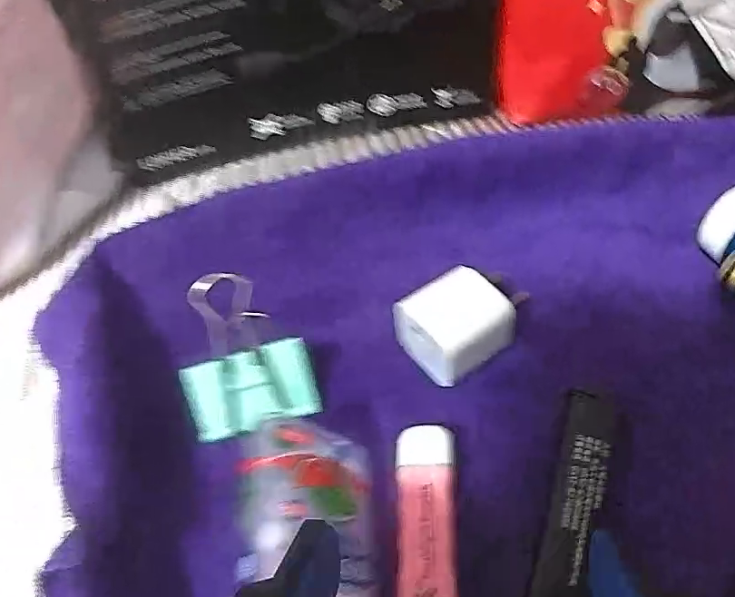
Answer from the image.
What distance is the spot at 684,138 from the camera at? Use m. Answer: Along the camera's viewing axis, the spot at 684,138 is 0.239 m out.
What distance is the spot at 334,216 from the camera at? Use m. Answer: Along the camera's viewing axis, the spot at 334,216 is 0.229 m out.
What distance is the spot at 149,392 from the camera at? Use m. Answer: Along the camera's viewing axis, the spot at 149,392 is 0.190 m out.
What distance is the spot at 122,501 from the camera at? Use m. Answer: Along the camera's viewing axis, the spot at 122,501 is 0.149 m out.
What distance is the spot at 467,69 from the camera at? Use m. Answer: Along the camera's viewing axis, the spot at 467,69 is 0.288 m out.
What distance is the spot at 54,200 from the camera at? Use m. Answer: Along the camera's viewing axis, the spot at 54,200 is 0.257 m out.
